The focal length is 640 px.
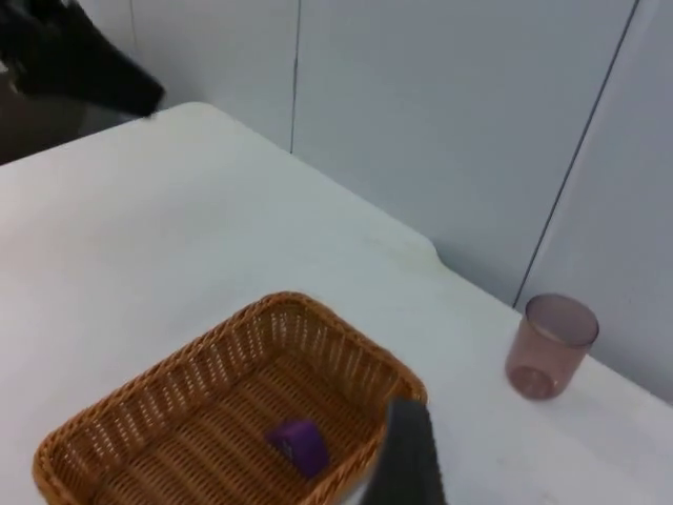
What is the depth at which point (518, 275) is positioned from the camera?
0.792 m

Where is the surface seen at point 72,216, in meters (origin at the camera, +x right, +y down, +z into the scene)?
(-0.329, -0.068, 0.807)

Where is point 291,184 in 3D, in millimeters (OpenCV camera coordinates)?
(-63, -124, 921)

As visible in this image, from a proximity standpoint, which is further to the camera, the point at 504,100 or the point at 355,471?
the point at 504,100

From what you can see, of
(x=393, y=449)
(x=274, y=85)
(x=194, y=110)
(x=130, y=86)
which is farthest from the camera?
(x=194, y=110)

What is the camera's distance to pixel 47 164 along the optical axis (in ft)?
2.904

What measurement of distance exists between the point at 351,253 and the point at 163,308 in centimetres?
24.7

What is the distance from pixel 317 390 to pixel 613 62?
0.417 m

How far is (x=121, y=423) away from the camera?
1.810 feet

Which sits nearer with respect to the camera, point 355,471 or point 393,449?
point 393,449

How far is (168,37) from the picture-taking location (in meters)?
1.073

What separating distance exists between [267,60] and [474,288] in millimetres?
446

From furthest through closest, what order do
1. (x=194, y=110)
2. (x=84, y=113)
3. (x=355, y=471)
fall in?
(x=84, y=113) > (x=194, y=110) > (x=355, y=471)

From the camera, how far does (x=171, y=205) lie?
33.38 inches

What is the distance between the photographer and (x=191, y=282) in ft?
2.436

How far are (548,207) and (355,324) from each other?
25.1cm

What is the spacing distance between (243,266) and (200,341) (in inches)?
7.34

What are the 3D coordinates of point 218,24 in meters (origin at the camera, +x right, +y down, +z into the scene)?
(-0.176, -0.370, 0.971)

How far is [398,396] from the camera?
59.3 cm

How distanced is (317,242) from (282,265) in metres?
0.066

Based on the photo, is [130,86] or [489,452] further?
[489,452]

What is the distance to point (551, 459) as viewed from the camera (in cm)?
61.6

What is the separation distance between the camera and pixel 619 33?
58.0 centimetres
